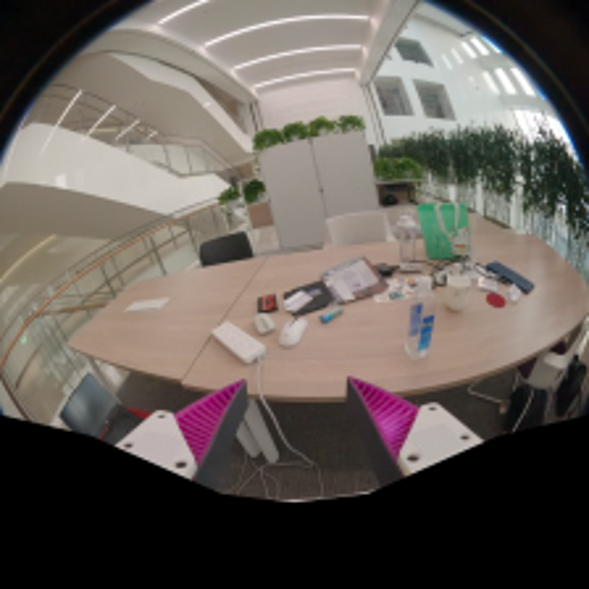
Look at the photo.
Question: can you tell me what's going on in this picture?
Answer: it's a fisheye view of a cluttered office table in a bright, modern building with stairs and lots of greenery, with two magenta-lined gripper fingers in the foreground.

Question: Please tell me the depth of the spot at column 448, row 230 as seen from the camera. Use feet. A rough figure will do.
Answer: About 3 feet from the camera.

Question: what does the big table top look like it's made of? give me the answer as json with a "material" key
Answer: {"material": "wood"}

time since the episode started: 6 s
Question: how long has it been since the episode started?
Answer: it's been 6 seconds since the episode started.

